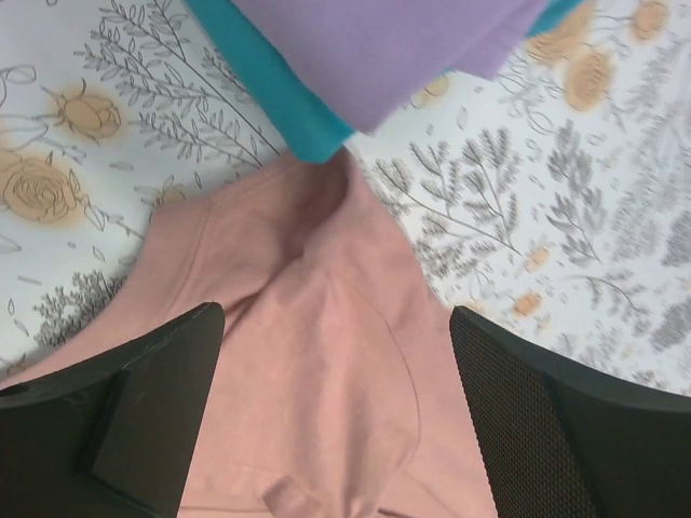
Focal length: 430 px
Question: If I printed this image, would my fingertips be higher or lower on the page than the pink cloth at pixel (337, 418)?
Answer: Higher

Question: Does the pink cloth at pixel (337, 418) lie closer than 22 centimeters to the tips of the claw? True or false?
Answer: True

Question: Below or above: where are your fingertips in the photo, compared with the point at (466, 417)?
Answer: Above

